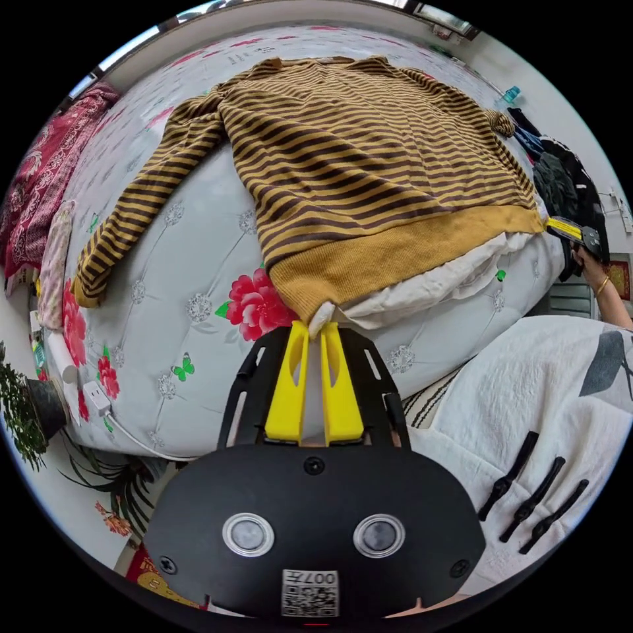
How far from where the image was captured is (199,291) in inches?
6.57

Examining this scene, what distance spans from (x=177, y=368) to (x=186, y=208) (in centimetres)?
18.5

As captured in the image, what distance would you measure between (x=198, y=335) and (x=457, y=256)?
0.29 m

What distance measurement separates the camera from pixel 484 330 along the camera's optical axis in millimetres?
184

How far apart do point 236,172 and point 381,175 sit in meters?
0.17

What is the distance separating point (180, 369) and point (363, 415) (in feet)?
0.66

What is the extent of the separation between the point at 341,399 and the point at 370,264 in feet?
0.39

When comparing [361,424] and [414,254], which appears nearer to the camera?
[361,424]

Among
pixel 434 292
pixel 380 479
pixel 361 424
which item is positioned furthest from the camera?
pixel 434 292

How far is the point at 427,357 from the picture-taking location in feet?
0.59

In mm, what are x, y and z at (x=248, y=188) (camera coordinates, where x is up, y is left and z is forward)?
(136, 72, 152)

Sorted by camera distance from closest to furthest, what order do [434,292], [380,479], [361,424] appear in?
[380,479] < [361,424] < [434,292]

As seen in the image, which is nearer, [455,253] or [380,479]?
[380,479]

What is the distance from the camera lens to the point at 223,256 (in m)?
0.17

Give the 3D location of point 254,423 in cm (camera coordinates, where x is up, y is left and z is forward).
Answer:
(-3.9, 2.5, 6.2)

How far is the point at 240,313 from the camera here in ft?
0.56

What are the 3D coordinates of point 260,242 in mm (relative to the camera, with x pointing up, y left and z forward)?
(73, 54, 156)

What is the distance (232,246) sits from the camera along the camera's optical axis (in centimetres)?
16.6

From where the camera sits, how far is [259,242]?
0.17 meters

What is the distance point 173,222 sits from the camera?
0.16 metres

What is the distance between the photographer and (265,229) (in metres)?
0.15

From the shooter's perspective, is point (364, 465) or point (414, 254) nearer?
point (364, 465)

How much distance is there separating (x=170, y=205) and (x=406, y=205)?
27.6 cm
